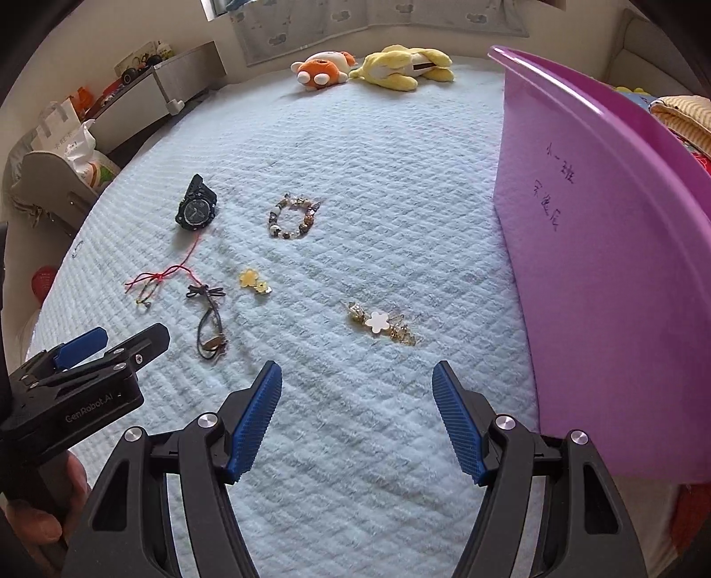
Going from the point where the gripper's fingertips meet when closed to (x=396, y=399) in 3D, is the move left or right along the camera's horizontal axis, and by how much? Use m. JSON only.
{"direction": "right", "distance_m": 0.028}

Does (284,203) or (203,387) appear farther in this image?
(284,203)

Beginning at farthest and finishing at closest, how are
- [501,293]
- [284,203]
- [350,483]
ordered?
[284,203] > [501,293] > [350,483]

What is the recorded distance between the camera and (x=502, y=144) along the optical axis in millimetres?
208

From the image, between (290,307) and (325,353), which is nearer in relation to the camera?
(325,353)

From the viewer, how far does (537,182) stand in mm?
148

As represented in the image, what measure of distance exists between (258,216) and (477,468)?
333mm

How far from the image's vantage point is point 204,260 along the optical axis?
29.1 cm

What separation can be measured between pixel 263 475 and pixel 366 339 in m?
0.139

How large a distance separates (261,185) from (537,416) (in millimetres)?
420

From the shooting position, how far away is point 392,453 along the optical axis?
0.565ft

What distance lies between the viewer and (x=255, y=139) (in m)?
0.425

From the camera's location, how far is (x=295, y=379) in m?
0.207

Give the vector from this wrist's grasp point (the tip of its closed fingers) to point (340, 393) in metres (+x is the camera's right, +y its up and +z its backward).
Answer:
(-0.014, -0.031, -0.069)

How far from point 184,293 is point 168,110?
0.812 metres

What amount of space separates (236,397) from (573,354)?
0.175 metres

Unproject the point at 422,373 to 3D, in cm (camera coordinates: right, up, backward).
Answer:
(5.0, -5.3, -20.0)

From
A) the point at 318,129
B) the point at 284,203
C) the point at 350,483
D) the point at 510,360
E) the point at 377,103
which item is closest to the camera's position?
the point at 350,483

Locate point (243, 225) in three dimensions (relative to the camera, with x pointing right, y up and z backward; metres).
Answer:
(-0.139, 0.095, -0.304)

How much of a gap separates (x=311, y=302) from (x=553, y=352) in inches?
7.83

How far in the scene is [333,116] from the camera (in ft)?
1.416

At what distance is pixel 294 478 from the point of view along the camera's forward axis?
0.170 metres

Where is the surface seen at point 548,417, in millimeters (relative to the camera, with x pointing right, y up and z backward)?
(138, -82, -149)

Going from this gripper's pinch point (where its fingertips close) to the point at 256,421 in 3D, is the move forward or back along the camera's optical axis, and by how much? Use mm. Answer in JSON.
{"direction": "back", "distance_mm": 43}

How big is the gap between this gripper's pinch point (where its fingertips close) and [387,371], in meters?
0.079

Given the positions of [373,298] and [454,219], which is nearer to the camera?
[373,298]

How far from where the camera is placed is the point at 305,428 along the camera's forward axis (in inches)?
7.43
